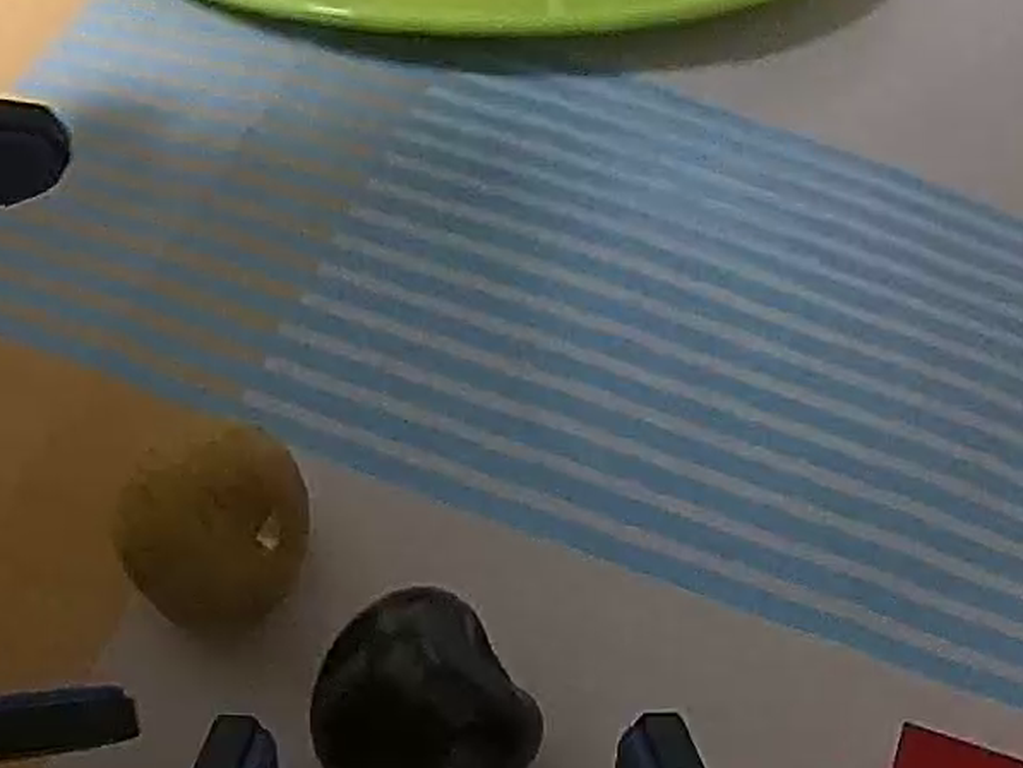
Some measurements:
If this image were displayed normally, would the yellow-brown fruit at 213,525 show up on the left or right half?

left

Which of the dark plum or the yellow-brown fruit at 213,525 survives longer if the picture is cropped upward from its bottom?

the yellow-brown fruit

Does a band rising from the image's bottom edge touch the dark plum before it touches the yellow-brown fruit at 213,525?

yes

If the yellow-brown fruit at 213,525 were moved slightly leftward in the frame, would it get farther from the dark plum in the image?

yes

